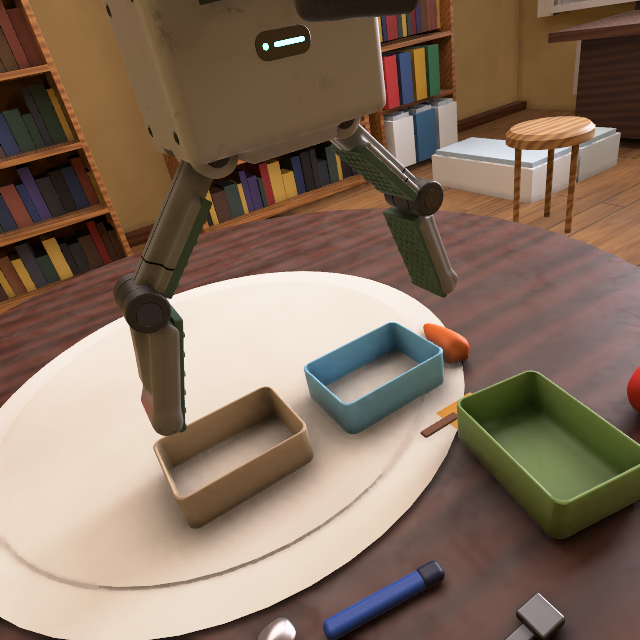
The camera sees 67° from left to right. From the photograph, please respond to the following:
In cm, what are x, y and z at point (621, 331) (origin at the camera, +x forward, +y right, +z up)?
(55.5, 34.6, -1.3)

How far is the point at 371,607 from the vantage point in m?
0.336

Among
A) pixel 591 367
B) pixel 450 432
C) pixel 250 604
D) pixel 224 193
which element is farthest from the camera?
pixel 224 193

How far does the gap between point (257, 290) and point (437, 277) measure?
584mm

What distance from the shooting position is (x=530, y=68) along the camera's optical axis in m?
4.701

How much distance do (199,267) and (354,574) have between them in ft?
2.307

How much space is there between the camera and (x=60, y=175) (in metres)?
2.754

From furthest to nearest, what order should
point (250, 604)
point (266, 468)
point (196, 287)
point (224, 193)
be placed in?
point (224, 193), point (196, 287), point (266, 468), point (250, 604)

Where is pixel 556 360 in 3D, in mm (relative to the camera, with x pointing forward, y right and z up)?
(533, 261, -45)

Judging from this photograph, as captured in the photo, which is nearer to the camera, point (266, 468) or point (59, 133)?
point (266, 468)

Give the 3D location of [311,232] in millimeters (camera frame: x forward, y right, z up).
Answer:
(1001, -18, 181)

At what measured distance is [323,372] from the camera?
0.549 metres

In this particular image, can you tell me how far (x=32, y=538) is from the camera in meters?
0.445

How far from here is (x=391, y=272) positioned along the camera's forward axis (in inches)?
30.83

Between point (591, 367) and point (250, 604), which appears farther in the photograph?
point (591, 367)

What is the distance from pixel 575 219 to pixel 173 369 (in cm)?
275.1

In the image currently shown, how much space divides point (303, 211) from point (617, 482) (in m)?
3.198

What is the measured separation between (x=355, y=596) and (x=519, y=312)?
41.4cm

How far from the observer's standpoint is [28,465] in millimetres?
533

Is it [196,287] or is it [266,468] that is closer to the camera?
[266,468]

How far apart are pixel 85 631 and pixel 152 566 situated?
0.060 m

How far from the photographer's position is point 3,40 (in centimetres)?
241.2

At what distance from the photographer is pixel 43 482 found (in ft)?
1.659
